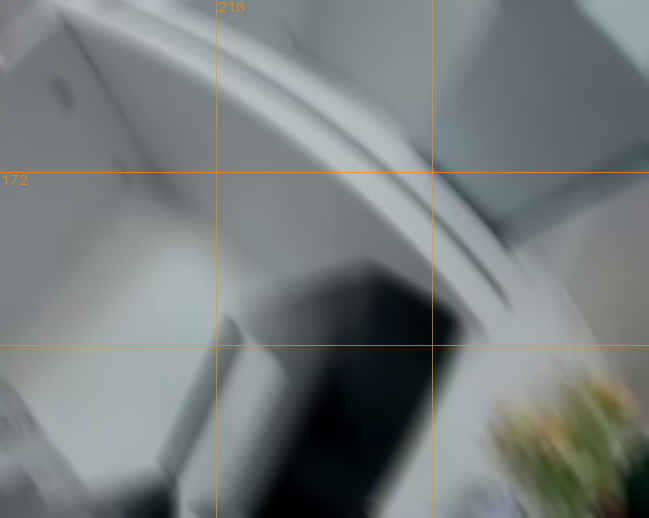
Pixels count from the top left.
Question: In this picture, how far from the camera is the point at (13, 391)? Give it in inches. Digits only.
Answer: 9.2

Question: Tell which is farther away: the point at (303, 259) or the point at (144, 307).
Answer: point at (144, 307)

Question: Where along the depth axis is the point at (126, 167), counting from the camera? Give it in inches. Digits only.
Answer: 11.9

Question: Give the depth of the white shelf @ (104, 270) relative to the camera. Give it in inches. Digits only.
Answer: 12.4

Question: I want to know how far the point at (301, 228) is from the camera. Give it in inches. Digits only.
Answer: 7.9

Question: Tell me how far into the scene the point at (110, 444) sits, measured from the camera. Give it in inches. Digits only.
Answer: 10.2

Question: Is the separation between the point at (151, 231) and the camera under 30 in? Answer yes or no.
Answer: yes

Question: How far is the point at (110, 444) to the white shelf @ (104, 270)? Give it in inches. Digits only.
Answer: 8.8

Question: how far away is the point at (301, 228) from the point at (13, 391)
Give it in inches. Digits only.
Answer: 16.2

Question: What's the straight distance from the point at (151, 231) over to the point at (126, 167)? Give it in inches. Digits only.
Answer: 3.3

